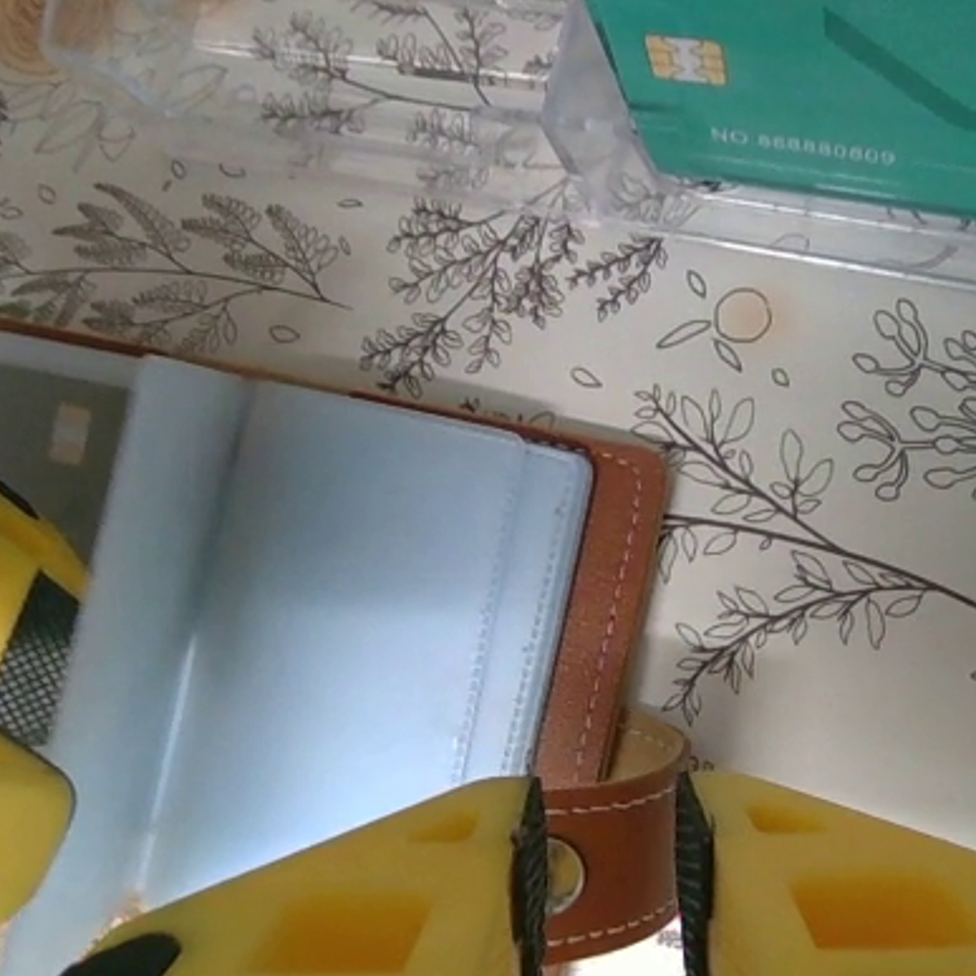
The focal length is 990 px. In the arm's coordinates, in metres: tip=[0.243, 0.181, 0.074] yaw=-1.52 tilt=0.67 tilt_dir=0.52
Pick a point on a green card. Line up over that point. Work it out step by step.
Green card: at (972, 51)
Where the gripper would land: (744, 728)
Gap right in the picture ≈ 0.038 m
Gap up in the picture ≈ 0.083 m
Picture right, in the arm's axes = (cos(yaw), sin(yaw)) = (cos(-1.52), sin(-1.52)) = (0.051, -0.999)
Picture up, in the arm's axes = (-sin(yaw), cos(yaw)) = (0.999, 0.051)
Move = gap right * picture right + gap up * picture up = 0.038 * (0.051, -0.999) + 0.083 * (0.999, 0.051) = (0.085, -0.034) m
Goal = tip + move = (0.243, 0.181) + (0.085, -0.034) = (0.328, 0.147) m
Distance to move = sqrt(0.085^2 + (-0.034)^2) = 0.092 m
Lined up to begin with (within 0.02 m)? 0.092 >= 0.02, so no
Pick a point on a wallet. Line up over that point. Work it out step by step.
Wallet: at (419, 598)
Where the gripper would land: (744, 728)
Gap right in the picture ≈ -0.051 m
Gap up in the picture ≈ 0.020 m
Picture right, in the arm's axes = (cos(yaw), sin(yaw)) = (cos(-1.52), sin(-1.52)) = (0.051, -0.999)
Picture up, in the arm's axes = (-sin(yaw), cos(yaw)) = (0.999, 0.051)
Move = gap right * picture right + gap up * picture up = -0.051 * (0.051, -0.999) + 0.020 * (0.999, 0.051) = (0.017, 0.052) m
Goal = tip + move = (0.243, 0.181) + (0.017, 0.052) = (0.260, 0.233) m
Distance to move = sqrt(0.017^2 + 0.052^2) = 0.055 m
Lined up to begin with (within 0.02 m)? 0.055 >= 0.02, so no
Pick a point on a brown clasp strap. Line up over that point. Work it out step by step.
Brown clasp strap: at (598, 856)
Where the gripper would land: (744, 728)
Gap right in the picture ≈ -0.014 m
Gap up in the picture ≈ -0.013 m
Picture right, in the arm's axes = (cos(yaw), sin(yaw)) = (cos(-1.52), sin(-1.52)) = (0.051, -0.999)
Picture up, in the arm's axes = (-sin(yaw), cos(yaw)) = (0.999, 0.051)
Move = gap right * picture right + gap up * picture up = -0.014 * (0.051, -0.999) + (-0.013) * (0.999, 0.051) = (-0.014, 0.013) m
Goal = tip + move = (0.243, 0.181) + (-0.014, 0.013) = (0.229, 0.194) m
Distance to move = sqrt((-0.014)^2 + 0.013^2) = 0.019 m
Lined up to begin with (within 0.02 m)? 0.019 < 0.02, so yes
